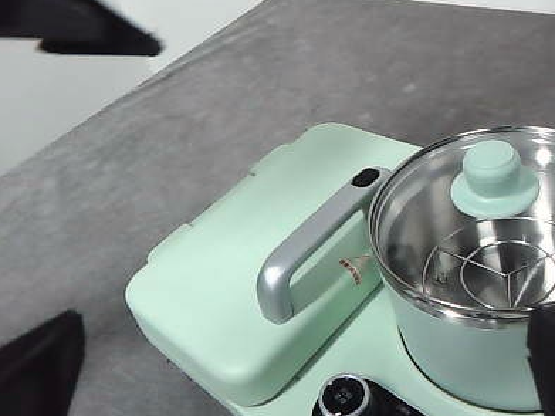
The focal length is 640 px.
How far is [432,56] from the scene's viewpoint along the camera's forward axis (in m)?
0.82

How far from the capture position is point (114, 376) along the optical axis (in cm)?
57.3

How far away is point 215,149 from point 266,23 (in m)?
0.35

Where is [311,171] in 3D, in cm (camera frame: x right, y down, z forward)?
(3.0, -3.2, 55.5)

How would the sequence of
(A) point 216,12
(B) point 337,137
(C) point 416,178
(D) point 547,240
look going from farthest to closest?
(A) point 216,12, (B) point 337,137, (C) point 416,178, (D) point 547,240

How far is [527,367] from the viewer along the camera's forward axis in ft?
1.15

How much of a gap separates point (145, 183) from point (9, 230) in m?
0.17

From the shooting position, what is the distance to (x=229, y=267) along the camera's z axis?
1.628 feet

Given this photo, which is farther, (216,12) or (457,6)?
(216,12)

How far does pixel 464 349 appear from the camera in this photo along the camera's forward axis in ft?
1.17

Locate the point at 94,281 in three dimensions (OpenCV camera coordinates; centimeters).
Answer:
(-19.0, 7.6, 68.0)

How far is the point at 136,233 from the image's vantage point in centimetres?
72.2

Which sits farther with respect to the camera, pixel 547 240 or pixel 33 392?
pixel 547 240

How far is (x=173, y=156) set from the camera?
0.82 metres

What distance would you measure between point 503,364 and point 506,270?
5.6 centimetres

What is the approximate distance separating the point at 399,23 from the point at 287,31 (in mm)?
186

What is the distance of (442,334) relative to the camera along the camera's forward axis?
1.183ft

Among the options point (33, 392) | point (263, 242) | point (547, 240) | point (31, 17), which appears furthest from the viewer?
point (263, 242)

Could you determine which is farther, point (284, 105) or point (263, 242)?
point (284, 105)

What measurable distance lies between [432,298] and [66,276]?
473 millimetres

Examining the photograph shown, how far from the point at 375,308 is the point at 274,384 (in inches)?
3.63

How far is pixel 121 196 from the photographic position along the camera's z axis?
31.08 inches

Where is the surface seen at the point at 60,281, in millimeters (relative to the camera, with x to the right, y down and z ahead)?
(-230, 78, 698)
